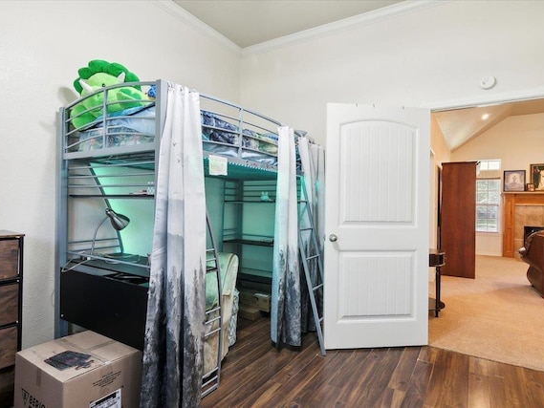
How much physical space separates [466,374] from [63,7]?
382 cm

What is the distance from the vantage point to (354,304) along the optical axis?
8.35 feet

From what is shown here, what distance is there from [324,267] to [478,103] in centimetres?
188

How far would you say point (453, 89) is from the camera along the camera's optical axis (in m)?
2.61

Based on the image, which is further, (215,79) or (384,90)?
(215,79)

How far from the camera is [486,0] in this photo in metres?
2.47

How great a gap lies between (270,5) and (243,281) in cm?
284

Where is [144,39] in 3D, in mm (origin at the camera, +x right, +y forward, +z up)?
(-1102, 2705, 1430)

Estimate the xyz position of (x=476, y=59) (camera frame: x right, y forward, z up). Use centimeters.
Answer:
(172, 252, 121)

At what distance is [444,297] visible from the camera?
4.05m

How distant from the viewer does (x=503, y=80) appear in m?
2.42

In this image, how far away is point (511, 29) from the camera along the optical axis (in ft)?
7.86

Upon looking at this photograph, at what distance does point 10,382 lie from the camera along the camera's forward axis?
176 cm

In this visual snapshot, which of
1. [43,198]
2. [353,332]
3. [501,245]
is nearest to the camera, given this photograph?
[43,198]

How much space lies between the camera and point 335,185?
2.55 m

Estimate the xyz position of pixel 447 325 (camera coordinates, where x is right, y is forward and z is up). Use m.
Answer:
(1.78, 3.03, -1.23)

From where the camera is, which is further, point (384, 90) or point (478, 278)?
point (478, 278)

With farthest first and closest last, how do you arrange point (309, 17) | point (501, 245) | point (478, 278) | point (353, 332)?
point (501, 245)
point (478, 278)
point (309, 17)
point (353, 332)

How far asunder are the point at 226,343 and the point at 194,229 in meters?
1.25

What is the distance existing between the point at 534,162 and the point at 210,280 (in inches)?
351

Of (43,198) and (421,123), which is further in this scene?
(421,123)

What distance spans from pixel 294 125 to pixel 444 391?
8.96 feet

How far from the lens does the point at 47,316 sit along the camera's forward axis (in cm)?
213
